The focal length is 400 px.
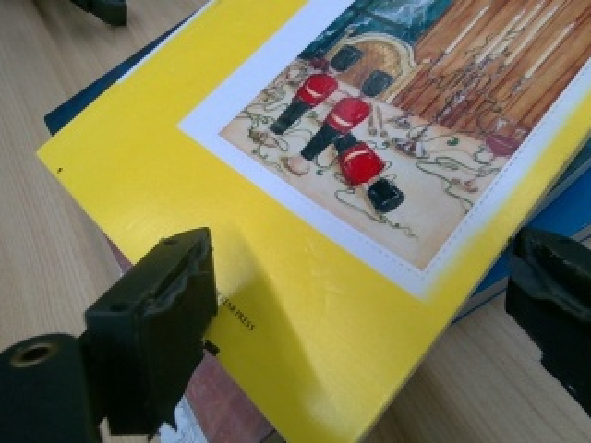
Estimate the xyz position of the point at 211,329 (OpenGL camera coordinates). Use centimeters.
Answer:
(-1.9, -2.4, -9.3)

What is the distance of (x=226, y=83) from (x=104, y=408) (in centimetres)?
11.3

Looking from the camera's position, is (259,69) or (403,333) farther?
(259,69)

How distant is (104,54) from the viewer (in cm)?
27.0

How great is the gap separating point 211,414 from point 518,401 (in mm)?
104

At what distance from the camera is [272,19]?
0.503 ft

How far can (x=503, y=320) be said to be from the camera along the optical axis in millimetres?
143

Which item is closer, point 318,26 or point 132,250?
point 132,250

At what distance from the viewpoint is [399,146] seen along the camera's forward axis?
0.364 feet

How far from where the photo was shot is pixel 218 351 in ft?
0.297

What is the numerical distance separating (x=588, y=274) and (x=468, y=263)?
0.086ft

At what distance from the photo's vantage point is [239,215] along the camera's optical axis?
0.392 feet

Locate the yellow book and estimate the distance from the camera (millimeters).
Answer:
[325, 277], 101 millimeters

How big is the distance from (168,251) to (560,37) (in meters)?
0.121

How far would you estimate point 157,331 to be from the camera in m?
0.066

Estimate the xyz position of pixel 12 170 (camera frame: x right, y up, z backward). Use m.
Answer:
(-0.163, 0.029, -0.244)

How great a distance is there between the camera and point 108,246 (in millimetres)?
204
